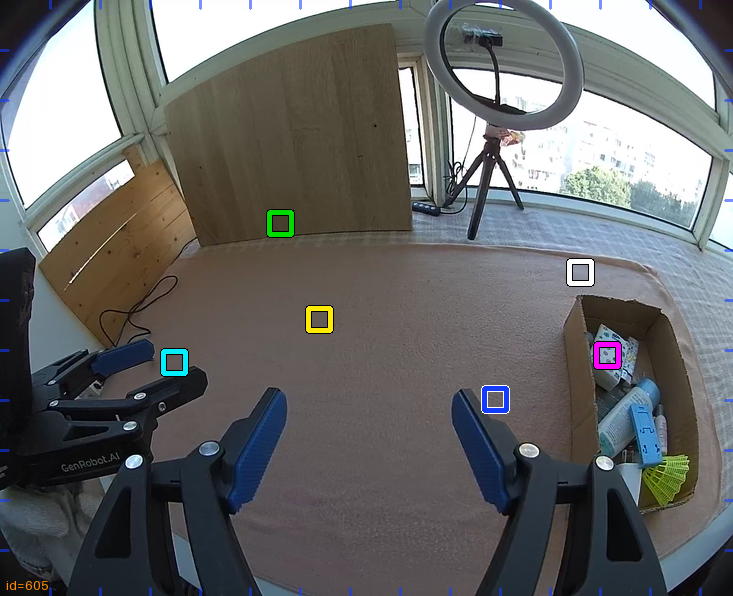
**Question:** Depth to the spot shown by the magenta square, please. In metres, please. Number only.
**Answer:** 0.24

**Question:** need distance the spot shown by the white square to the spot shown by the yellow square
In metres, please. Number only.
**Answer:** 0.45

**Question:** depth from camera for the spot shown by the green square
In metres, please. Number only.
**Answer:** 0.57

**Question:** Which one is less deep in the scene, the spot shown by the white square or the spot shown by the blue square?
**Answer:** spot shown by the blue square

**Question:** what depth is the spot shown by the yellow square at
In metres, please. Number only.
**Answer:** 0.41

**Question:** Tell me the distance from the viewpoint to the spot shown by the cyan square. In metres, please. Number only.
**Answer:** 0.39

